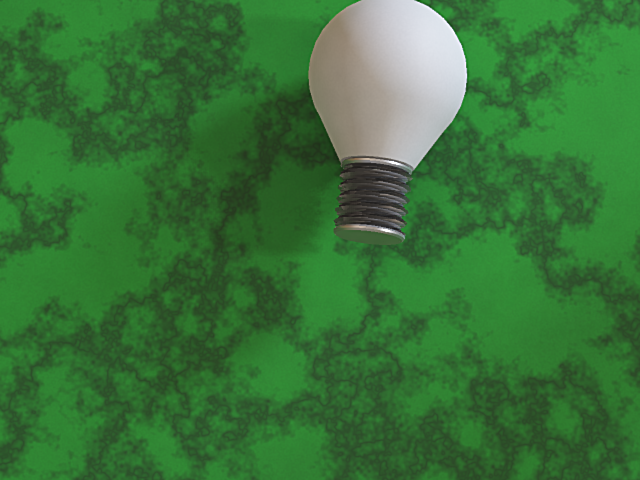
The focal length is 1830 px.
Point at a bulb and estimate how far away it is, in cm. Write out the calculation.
Position in the image: (384, 106)
Edges: (323, 122), (450, 122)
Size in the image = 450 − 323 = 127 px
True size ≈ 4.4 cm
Distance = focal length × true size ÷ size in the image = 1830 × 4.4 ÷ 127 = 63.4 cm
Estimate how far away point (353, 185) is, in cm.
63.3
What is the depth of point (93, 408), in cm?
65.3
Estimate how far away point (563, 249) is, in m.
0.664
